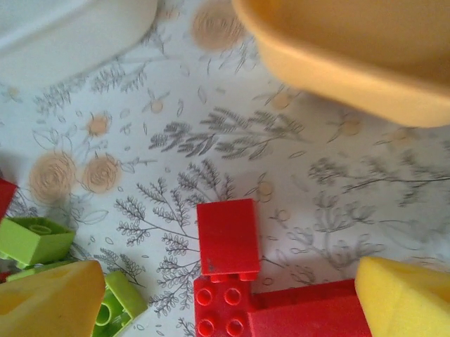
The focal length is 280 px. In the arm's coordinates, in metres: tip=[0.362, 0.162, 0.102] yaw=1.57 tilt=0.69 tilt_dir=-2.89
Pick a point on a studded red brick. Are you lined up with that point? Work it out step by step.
Studded red brick: pixel (221, 309)
Where the gripper would land, going straight down: (249, 257)
Offset right in the picture: about -0.017 m
Offset up in the picture: about -0.028 m
Picture right, in the arm's axes = (cos(yaw), sin(yaw)) = (cos(1.57), sin(1.57)) = (0.001, 1.000)
Picture up, in the arm's axes = (-sin(yaw), cos(yaw)) = (-1.000, 0.001)
Move = offset right * picture right + offset up * picture up = -0.017 * (0.001, 1.000) + (-0.028) * (-1.000, 0.001) = (0.028, -0.017) m
Target = tip + move = (0.362, 0.162) + (0.028, -0.017) = (0.390, 0.145) m
Length of the move = sqrt(0.028^2 + (-0.017)^2) = 0.033 m
Lined up (within 0.02 m)? 0.033 >= 0.02, so no
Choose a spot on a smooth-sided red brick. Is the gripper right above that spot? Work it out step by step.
Smooth-sided red brick: pixel (226, 238)
Where the gripper would land, going straight down: (249, 257)
Offset right in the picture: about -0.012 m
Offset up in the picture: about 0.010 m
Picture right, in the arm's axes = (cos(yaw), sin(yaw)) = (cos(1.57), sin(1.57)) = (0.001, 1.000)
Picture up, in the arm's axes = (-sin(yaw), cos(yaw)) = (-1.000, 0.001)
Move = offset right * picture right + offset up * picture up = -0.012 * (0.001, 1.000) + 0.010 * (-1.000, 0.001) = (-0.010, -0.012) m
Target = tip + move = (0.362, 0.162) + (-0.010, -0.012) = (0.352, 0.150) m
Length of the move = sqrt((-0.010)^2 + (-0.012)^2) = 0.016 m
Lined up (within 0.02 m)? 0.016 < 0.02, so yes
